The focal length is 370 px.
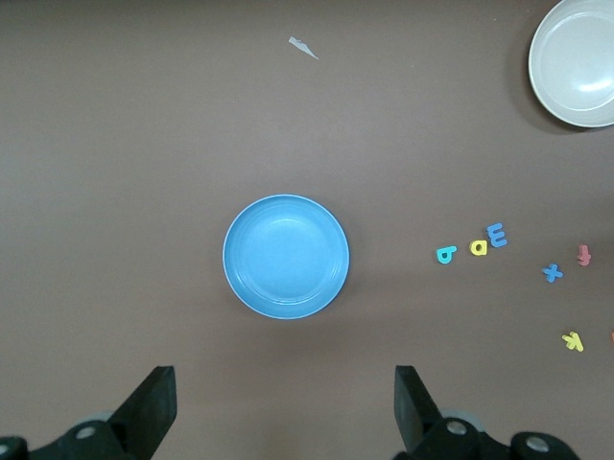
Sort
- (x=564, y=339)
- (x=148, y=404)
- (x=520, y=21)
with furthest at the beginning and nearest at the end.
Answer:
(x=564, y=339) > (x=520, y=21) > (x=148, y=404)

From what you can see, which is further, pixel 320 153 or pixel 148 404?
pixel 320 153

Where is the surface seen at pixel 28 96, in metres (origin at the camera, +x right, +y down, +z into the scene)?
(-0.452, -0.222, 0.592)

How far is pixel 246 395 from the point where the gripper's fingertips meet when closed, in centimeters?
51.9

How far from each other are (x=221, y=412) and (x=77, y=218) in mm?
406

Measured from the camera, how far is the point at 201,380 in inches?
24.72

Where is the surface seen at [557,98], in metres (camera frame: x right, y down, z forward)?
(0.381, -0.209, 0.565)

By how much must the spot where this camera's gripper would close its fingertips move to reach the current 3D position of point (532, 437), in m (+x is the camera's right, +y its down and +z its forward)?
(0.070, -0.008, -0.066)

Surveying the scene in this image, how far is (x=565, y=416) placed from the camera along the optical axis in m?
0.62

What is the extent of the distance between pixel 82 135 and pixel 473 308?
0.69 metres

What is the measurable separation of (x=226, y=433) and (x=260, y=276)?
28.5cm

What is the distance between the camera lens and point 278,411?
2.065ft

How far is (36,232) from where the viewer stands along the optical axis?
0.61 metres

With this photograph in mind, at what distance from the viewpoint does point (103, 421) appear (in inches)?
4.31

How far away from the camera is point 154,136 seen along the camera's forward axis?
59.2cm

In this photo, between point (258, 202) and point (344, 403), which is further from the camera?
point (344, 403)

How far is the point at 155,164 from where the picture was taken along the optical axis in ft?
1.96

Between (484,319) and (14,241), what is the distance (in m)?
0.79

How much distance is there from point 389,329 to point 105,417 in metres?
0.51

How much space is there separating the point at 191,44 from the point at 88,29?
164mm

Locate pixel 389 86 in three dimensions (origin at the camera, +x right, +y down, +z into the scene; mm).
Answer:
(124, -229, 575)

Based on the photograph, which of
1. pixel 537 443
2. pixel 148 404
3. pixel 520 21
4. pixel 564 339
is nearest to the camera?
pixel 537 443

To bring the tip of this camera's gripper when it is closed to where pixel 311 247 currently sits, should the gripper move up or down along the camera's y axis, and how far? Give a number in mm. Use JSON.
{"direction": "up", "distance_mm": 41}

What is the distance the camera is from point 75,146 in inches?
23.50

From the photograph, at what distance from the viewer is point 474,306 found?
603 mm

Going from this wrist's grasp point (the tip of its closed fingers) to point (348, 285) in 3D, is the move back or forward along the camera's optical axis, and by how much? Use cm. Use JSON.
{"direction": "forward", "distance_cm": 44.2}

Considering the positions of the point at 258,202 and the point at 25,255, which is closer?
the point at 258,202
